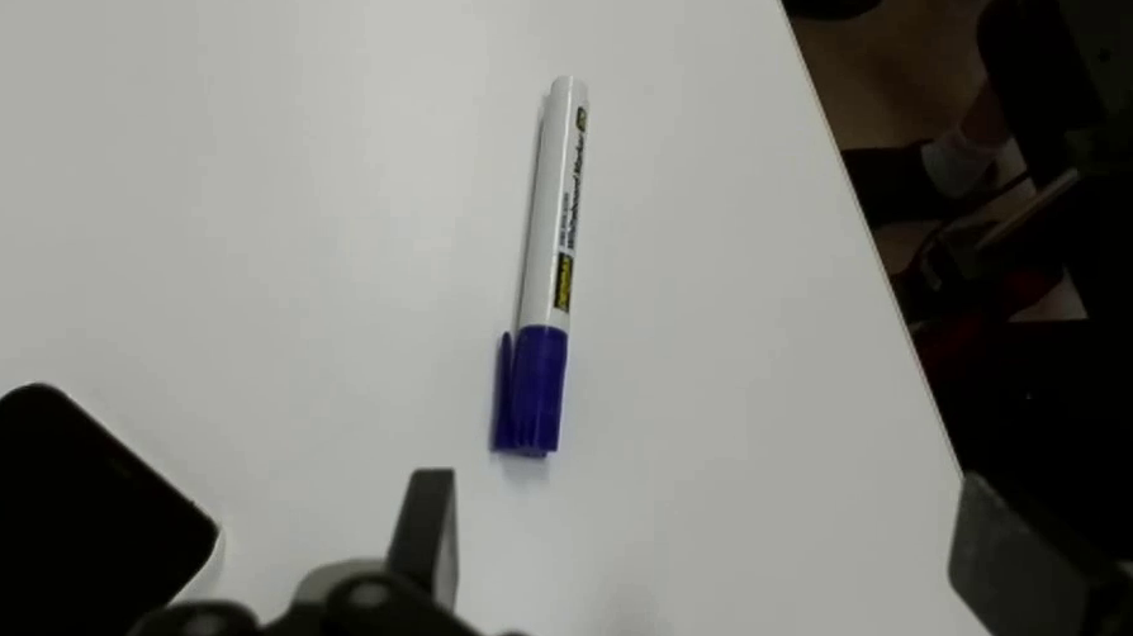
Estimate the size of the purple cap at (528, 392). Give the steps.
Physical size ≈ 3.9 cm
Edges: (523, 454), (535, 325)
Apparent size = sqrt((535 - 523)^2 + (454 - 325)^2) = 130 px
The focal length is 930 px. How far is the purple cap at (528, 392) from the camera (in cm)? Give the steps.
Distance = focal length * physical size / apparent size = 930 * 3.9 / 130 = 27.9 cm
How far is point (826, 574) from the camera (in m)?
0.288
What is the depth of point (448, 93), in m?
0.319
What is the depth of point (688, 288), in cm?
31.2
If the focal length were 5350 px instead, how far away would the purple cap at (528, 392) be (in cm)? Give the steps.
Distance = focal length * physical size / apparent size = 5350 * 3.9 / 130 = 160.5 cm
